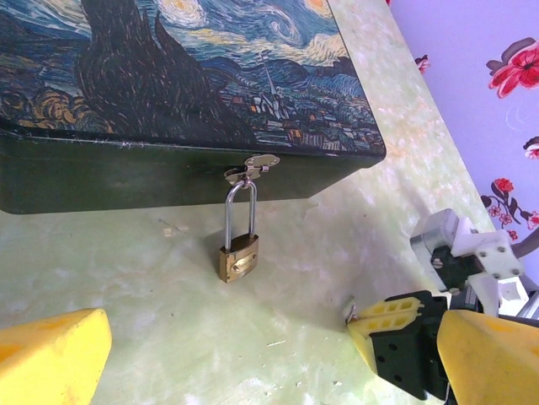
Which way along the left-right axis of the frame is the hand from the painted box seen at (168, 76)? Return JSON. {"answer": "right"}
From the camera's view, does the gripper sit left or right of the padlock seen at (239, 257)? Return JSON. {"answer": "right"}
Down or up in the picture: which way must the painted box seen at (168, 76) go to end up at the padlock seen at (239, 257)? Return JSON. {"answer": "down"}
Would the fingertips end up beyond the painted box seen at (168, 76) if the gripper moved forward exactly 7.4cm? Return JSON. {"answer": false}
